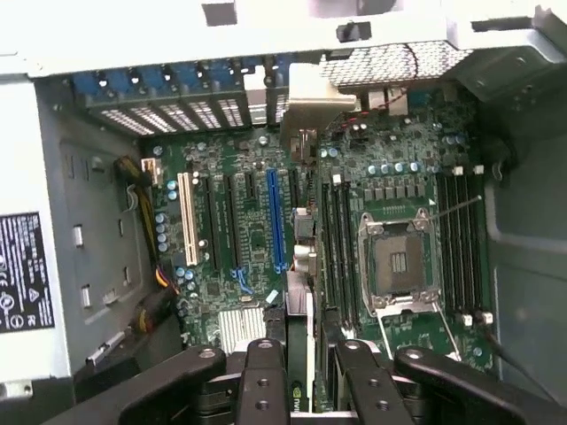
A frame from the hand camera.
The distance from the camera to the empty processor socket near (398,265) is 13 in.
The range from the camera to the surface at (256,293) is 13 in.
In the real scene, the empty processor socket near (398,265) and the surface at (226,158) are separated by 8 in, point to point.
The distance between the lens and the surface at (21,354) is 7 in.
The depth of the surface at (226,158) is 13 in.
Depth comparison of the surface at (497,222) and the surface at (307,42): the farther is the surface at (497,222).
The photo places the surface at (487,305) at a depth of 14 in.
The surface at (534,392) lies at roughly 12 in from the camera.
